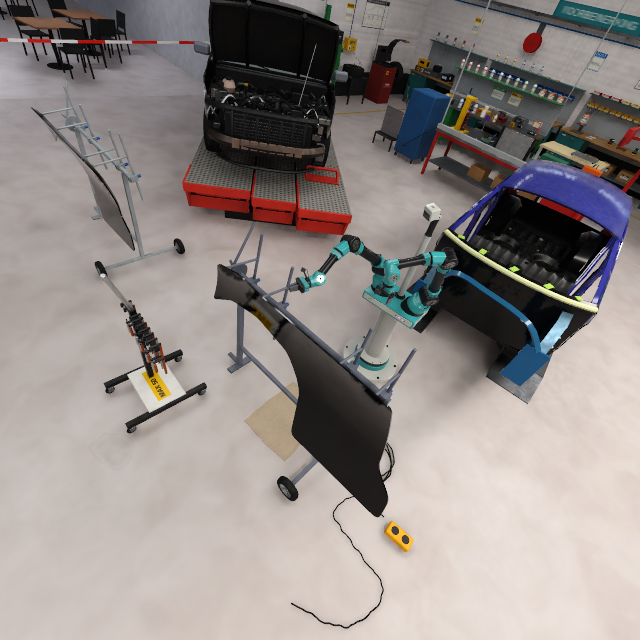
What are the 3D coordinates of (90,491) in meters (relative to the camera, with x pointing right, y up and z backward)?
(-1.456, -1.088, -2.192)

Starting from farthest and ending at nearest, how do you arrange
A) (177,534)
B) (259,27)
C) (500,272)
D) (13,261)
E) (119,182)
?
(119,182), (259,27), (13,261), (500,272), (177,534)

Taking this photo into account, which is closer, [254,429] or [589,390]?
[254,429]

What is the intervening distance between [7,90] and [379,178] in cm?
687.9

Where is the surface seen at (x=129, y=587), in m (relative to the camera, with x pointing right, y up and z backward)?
(-1.054, -1.480, -1.913)

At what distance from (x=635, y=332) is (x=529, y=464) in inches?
119.78

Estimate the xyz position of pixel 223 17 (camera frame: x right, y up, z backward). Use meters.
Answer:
(-0.998, 3.130, -3.576)

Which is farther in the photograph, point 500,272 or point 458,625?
point 500,272

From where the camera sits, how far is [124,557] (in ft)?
6.55

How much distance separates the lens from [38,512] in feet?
6.79

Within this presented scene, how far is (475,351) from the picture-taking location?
146.17 inches

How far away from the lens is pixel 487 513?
2.55 metres

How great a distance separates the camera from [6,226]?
12.273ft

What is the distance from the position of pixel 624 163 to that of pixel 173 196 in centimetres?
1030.6

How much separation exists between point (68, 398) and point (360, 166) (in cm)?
607.8

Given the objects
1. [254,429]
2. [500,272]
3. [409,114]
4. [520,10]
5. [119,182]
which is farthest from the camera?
[520,10]

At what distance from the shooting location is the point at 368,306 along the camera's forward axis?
12.812 feet

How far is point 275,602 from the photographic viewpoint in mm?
1981

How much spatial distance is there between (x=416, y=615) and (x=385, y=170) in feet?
22.05

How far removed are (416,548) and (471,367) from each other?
1.85 metres

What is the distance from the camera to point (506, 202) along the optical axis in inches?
175.23

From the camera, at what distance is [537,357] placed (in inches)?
100.70

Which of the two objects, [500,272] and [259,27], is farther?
[259,27]
